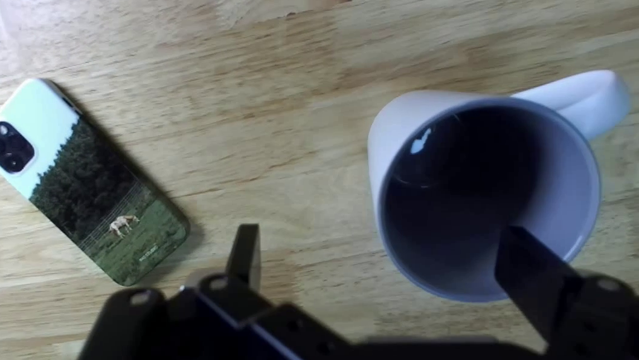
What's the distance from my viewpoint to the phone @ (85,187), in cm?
The phone @ (85,187) sits about 30.1 cm away.

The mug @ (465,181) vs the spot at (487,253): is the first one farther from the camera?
Yep.

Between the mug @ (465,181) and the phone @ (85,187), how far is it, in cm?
Roughly 25.5 cm.

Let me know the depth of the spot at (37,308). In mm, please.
Close to 340 mm.

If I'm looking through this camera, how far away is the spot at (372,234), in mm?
Looks like 316 mm.

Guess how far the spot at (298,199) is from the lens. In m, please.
Roughly 0.310 m from the viewpoint.

